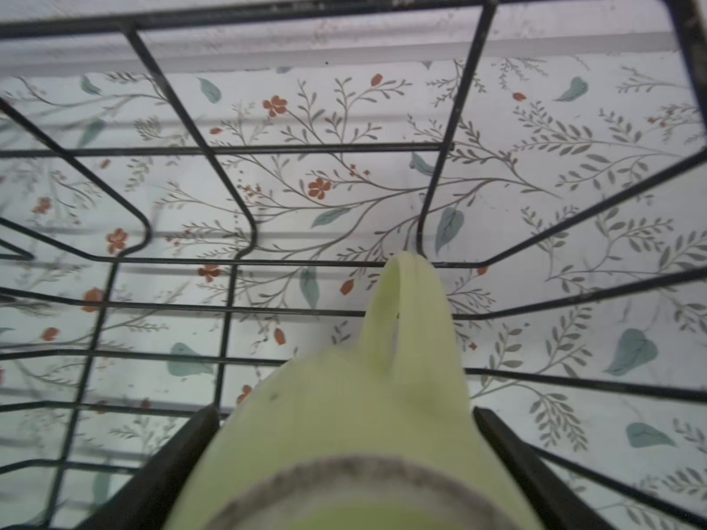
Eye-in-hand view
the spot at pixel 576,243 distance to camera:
0.186 m
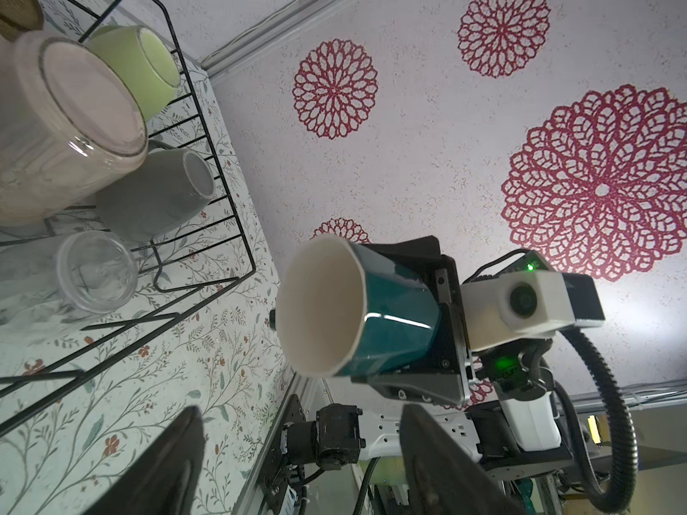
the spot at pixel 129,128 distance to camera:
0.189 m
